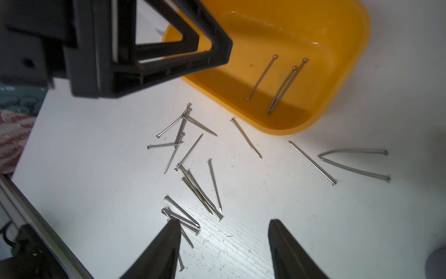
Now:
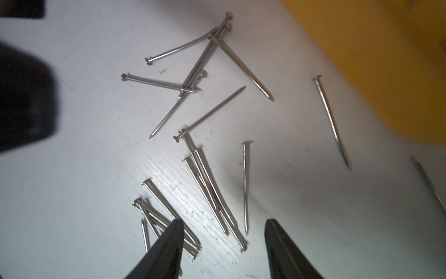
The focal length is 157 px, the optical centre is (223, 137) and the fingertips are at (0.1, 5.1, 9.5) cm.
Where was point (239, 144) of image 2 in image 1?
[206, 163]
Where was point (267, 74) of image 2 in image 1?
[211, 124]
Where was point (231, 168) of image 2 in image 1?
[205, 176]
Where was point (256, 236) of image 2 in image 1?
[226, 211]
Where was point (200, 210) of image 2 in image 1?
[195, 205]
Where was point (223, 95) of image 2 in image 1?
[194, 141]
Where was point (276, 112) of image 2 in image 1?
[219, 141]
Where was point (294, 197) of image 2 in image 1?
[239, 182]
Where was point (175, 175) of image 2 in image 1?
[180, 189]
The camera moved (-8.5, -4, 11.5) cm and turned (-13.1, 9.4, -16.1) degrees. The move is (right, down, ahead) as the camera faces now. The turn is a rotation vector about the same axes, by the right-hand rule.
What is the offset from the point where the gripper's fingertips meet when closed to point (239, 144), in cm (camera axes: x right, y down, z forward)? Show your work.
Match in image 1: (206, 163)
Lens distortion: small
Corrected for the turn = (206, 163) rotated by (13.1, -9.4, 16.1) degrees = (178, 118)
Parallax in x = 178 − 239 = -61 px
Pixels from centre = 178 − 223 = -45 px
Depth = (focal length × move right − pixels from centre × move ahead) ÷ parallax = (157 × (-8.5) − (-45) × 11.5) ÷ (-61) = (-1334.5 − (-517.5)) ÷ (-61) = -817 ÷ (-61) = 13.4 cm
Right of the camera = (x − centre x) × depth ÷ focal length = (239 − 223) × 13.4 ÷ 157 = 1.4 cm
Down from the camera = (y − centre y) × depth ÷ focal length = (144 − 137) × 13.4 ÷ 157 = 0.6 cm
Offset = (right, down, depth) − fingertips = (1.4, 0.6, 13.4) − (0.1, 5.1, 9.5) = (1.3, -4.5, 3.9) cm
Between the fingers? no
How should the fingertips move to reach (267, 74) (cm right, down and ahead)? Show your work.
Match in image 1: (211, 124)
Lens distortion: small
Corrected for the turn = (211, 124) rotated by (13.1, -9.4, 16.1) degrees = (193, 79)
Parallax in x = 193 − 267 = -74 px
Pixels from centre = 193 − 223 = -30 px
Depth = (focal length × move right − pixels from centre × move ahead) ÷ parallax = (157 × (-8.5) − (-30) × 11.5) ÷ (-74) = (-1334.5 − (-345)) ÷ (-74) = -989.5 ÷ (-74) = 13.4 cm
Right of the camera ≈ 3.8 cm
Down from the camera ≈ -5.0 cm
Offset = (right, down, depth) − fingertips = (3.8, -5.0, 13.4) − (0.1, 5.1, 9.5) = (3.7, -10.1, 3.9) cm
Between the fingers? no
